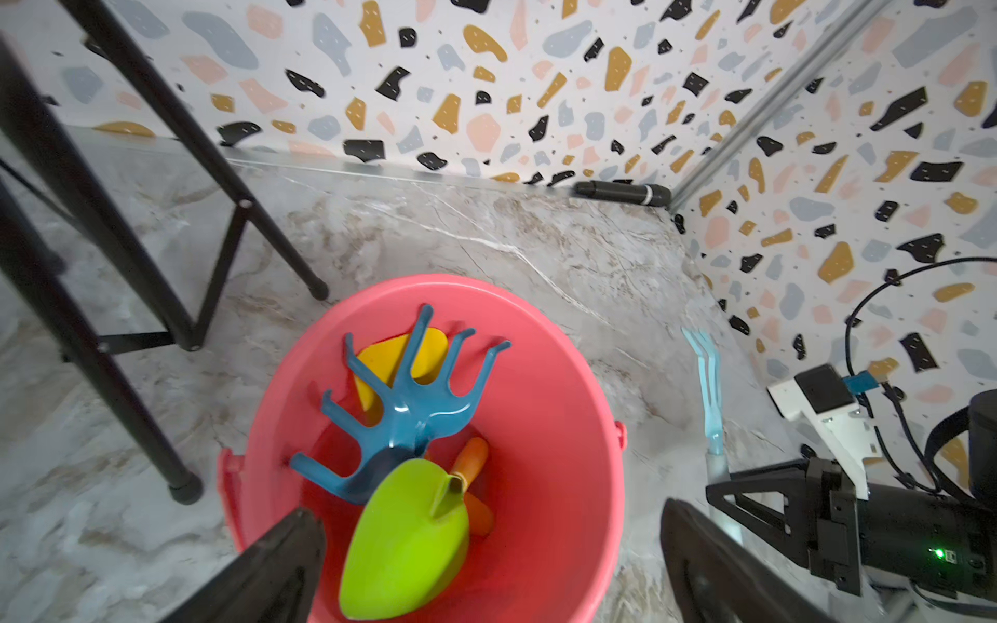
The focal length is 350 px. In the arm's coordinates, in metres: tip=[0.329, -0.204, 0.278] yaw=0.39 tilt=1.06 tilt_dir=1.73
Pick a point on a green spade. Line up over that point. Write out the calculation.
Green spade: at (404, 544)
Going straight down, the gripper lands at: (404, 537)
Offset right in the picture ≈ 0.001 m
Offset up in the picture ≈ -0.003 m
Picture right, in the arm's axes = (cos(yaw), sin(yaw)) = (cos(0.39), sin(0.39)) = (0.925, 0.380)
Picture up, in the arm's axes = (-sin(yaw), cos(yaw)) = (-0.380, 0.925)
Move = offset right × picture right + offset up × picture up = 0.001 × (0.925, 0.380) + (-0.003) × (-0.380, 0.925) = (0.002, -0.002) m
Goal = tip + move = (0.329, -0.204) + (0.002, -0.002) = (0.331, -0.206) m
Distance to move = √(0.002² + (-0.002)²) = 0.003 m
Lined up before the move (within 0.02 m)? 0.003 < 0.02, so yes
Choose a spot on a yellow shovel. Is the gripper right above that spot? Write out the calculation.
Yellow shovel: at (429, 350)
Going straight down, the gripper lands at: (404, 537)
Offset right in the picture ≈ 0.006 m
Offset up in the picture ≈ 0.117 m
Picture right, in the arm's axes = (cos(yaw), sin(yaw)) = (cos(0.39), sin(0.39)) = (0.925, 0.380)
Picture up, in the arm's axes = (-sin(yaw), cos(yaw)) = (-0.380, 0.925)
Move = offset right × picture right + offset up × picture up = 0.006 × (0.925, 0.380) + 0.117 × (-0.380, 0.925) = (-0.039, 0.111) m
Goal = tip + move = (0.329, -0.204) + (-0.039, 0.111) = (0.290, -0.093) m
Distance to move = √((-0.039)² + 0.111²) = 0.118 m
Lined up (within 0.02 m)? 0.118 ≥ 0.02, so no
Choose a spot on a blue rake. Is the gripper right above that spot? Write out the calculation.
Blue rake: at (410, 398)
Going straight down, the gripper lands at: (404, 537)
Offset right in the picture ≈ -0.002 m
Offset up in the picture ≈ 0.084 m
Picture right, in the arm's axes = (cos(yaw), sin(yaw)) = (cos(0.39), sin(0.39)) = (0.925, 0.380)
Picture up, in the arm's axes = (-sin(yaw), cos(yaw)) = (-0.380, 0.925)
Move = offset right × picture right + offset up × picture up = -0.002 × (0.925, 0.380) + 0.084 × (-0.380, 0.925) = (-0.034, 0.077) m
Goal = tip + move = (0.329, -0.204) + (-0.034, 0.077) = (0.295, -0.127) m
Distance to move = √((-0.034)² + 0.077²) = 0.084 m
Lined up (within 0.02 m)? 0.084 ≥ 0.02, so no
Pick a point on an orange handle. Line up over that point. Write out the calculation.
Orange handle: at (470, 459)
Going straight down, the gripper lands at: (404, 537)
Offset right in the picture ≈ 0.067 m
Offset up in the picture ≈ 0.060 m
Picture right, in the arm's axes = (cos(yaw), sin(yaw)) = (cos(0.39), sin(0.39)) = (0.925, 0.380)
Picture up, in the arm's axes = (-sin(yaw), cos(yaw)) = (-0.380, 0.925)
Move = offset right × picture right + offset up × picture up = 0.067 × (0.925, 0.380) + 0.060 × (-0.380, 0.925) = (0.039, 0.081) m
Goal = tip + move = (0.329, -0.204) + (0.039, 0.081) = (0.368, -0.123) m
Distance to move = √(0.039² + 0.081²) = 0.090 m
Lined up before the move (within 0.02 m)? 0.090 ≥ 0.02, so no
